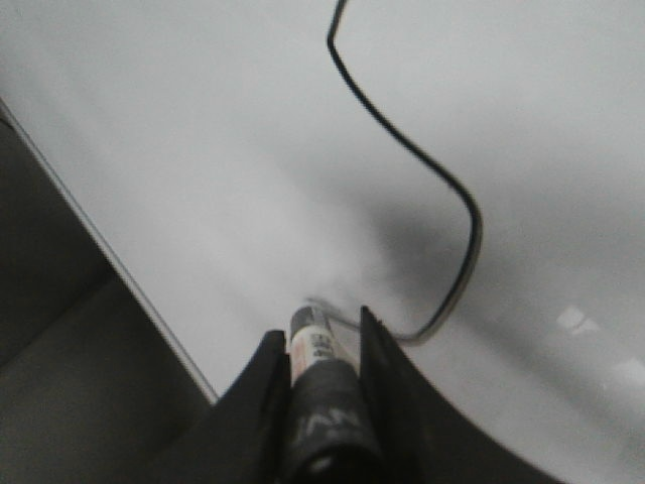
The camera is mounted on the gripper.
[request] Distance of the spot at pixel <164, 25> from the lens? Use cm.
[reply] approx. 20 centimetres
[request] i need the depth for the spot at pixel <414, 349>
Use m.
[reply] approx. 0.17 metres
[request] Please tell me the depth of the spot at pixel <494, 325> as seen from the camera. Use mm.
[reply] approx. 143 millimetres
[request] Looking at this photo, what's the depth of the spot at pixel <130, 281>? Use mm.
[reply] approx. 394 millimetres
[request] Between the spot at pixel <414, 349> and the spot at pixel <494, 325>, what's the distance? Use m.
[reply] approx. 0.04 metres
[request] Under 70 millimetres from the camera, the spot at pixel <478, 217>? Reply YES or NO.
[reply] NO
